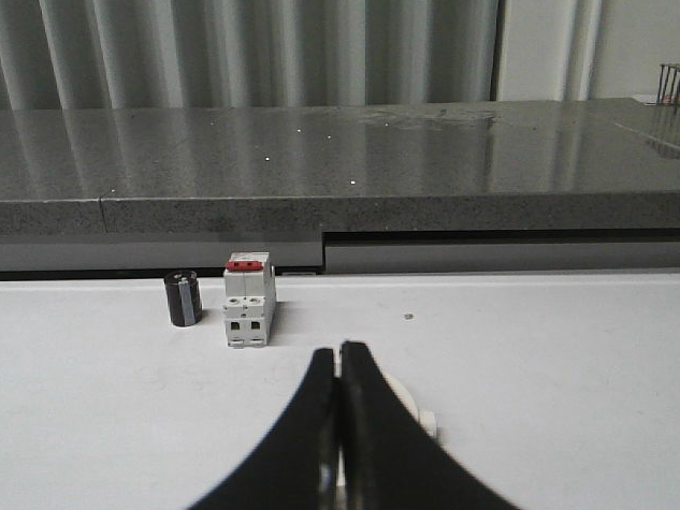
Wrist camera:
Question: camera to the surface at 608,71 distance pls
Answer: approx. 99.9 cm

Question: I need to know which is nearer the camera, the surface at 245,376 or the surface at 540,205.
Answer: the surface at 245,376

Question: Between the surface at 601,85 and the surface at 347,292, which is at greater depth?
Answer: the surface at 601,85

